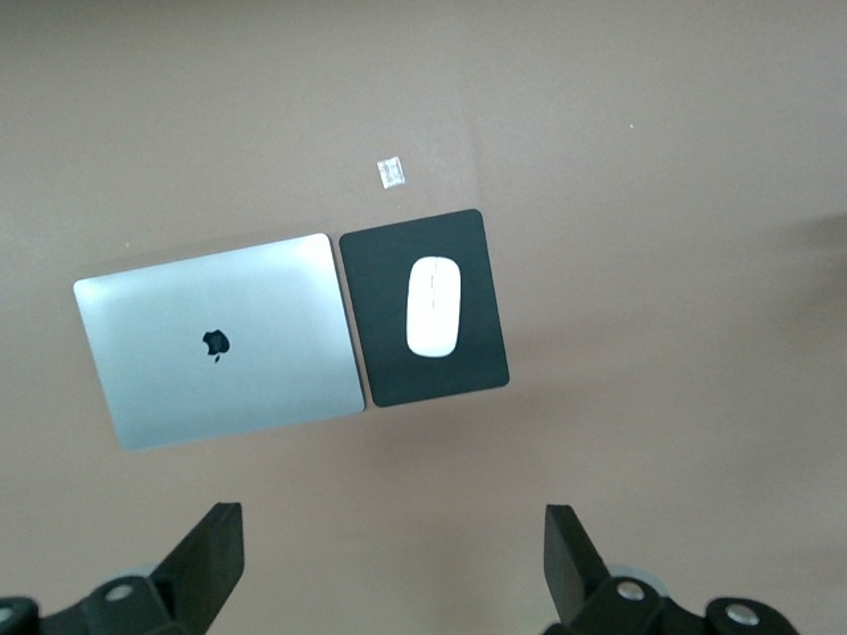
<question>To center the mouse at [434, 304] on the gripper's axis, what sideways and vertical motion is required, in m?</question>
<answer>0.018 m right, then 0.046 m up.</answer>
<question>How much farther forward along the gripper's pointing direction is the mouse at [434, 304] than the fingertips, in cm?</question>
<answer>42.6 cm.</answer>
